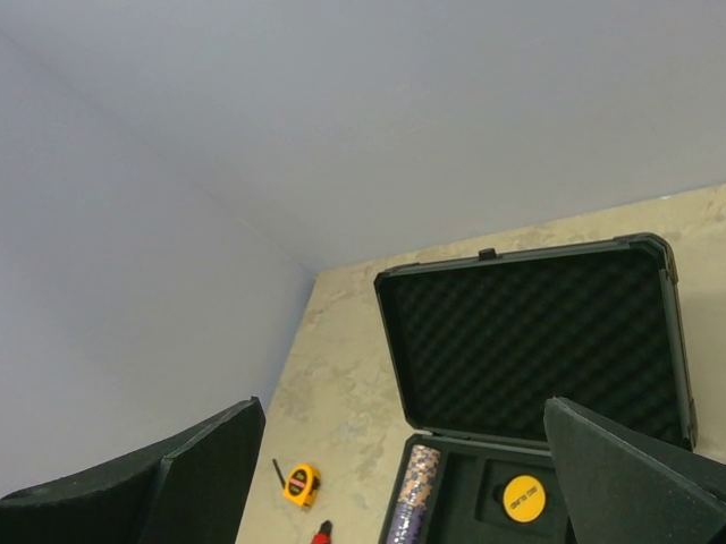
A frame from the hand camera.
How far is the spot at pixel (x=134, y=449) to the spot at pixel (x=412, y=189), in cm? A rough figure will do. Don't use digits. -> sixty centimetres
In this picture, how far from the camera is the spot at pixel (x=219, y=396), in cm? A rough figure will do. Don't use digits. -> ninety-two centimetres
farther from camera: the spot at pixel (x=415, y=272) or the spot at pixel (x=170, y=112)? -> the spot at pixel (x=170, y=112)
Say the depth of the spot at pixel (x=246, y=113). (in cm) A rough figure will do. Don't use digits. -> seventy-seven centimetres
Is the camera more than 200 centimetres away from the spot at pixel (x=412, y=189)? True or false? -> false
How far into the scene is the spot at pixel (x=134, y=449), counting from the camera, in cm? A rough figure will do. Don't use digits. -> eighty centimetres
What's the range from the camera to the spot at pixel (x=204, y=56), in cm? A rough figure will do. Don't use digits. -> seventy centimetres
distance from the spot at pixel (x=219, y=396) to the spot at pixel (x=170, y=112), in cm? A rough figure will do. Don't use digits. -> forty-nine centimetres
